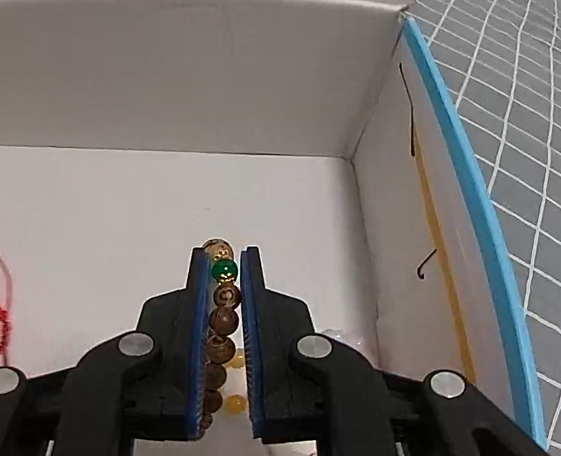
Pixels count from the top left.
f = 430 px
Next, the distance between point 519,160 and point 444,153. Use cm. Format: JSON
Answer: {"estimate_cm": 21.3}
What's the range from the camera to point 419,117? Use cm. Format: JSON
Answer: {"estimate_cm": 18.5}
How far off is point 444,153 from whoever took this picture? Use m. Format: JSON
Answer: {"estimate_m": 0.165}
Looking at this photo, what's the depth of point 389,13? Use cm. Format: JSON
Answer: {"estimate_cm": 19.2}
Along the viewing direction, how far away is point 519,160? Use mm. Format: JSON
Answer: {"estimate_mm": 325}
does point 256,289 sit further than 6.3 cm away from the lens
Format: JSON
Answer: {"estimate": true}
